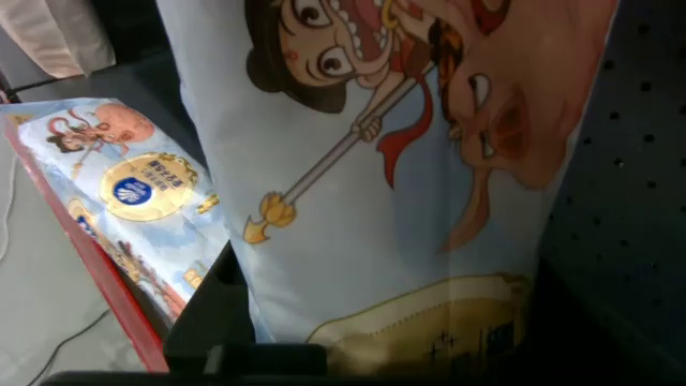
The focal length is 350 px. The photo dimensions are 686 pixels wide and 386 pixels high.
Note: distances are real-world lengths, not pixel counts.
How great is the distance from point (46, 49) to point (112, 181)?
27.7 centimetres

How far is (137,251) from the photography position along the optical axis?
0.673 ft

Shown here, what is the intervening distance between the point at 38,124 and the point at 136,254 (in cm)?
13.1

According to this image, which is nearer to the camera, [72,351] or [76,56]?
[76,56]

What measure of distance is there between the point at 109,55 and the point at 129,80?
0.135 ft

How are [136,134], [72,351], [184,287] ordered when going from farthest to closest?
[72,351], [136,134], [184,287]

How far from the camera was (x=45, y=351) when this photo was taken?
1008 millimetres

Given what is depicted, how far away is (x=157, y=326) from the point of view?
27.2 cm

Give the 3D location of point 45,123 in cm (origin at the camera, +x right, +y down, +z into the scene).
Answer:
(-20.9, -4.7, 24.5)

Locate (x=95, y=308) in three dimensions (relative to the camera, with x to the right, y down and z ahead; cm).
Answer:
(-76.4, 36.6, 108.1)

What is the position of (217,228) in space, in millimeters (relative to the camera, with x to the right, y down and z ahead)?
(-78, 24, 220)

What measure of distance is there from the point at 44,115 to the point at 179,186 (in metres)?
0.116

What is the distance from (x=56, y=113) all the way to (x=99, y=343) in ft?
3.474

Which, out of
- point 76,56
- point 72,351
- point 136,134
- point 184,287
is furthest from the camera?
point 72,351

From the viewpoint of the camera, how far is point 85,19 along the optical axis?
1.239 feet

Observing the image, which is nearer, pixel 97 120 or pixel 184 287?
pixel 184 287

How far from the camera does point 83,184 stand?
0.226 metres

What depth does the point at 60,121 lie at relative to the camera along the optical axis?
0.248m

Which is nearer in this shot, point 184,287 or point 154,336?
point 184,287

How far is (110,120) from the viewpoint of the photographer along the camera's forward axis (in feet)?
0.848

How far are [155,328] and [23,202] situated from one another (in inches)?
53.24

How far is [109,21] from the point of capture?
441 millimetres

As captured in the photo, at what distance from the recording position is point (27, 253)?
1136 mm
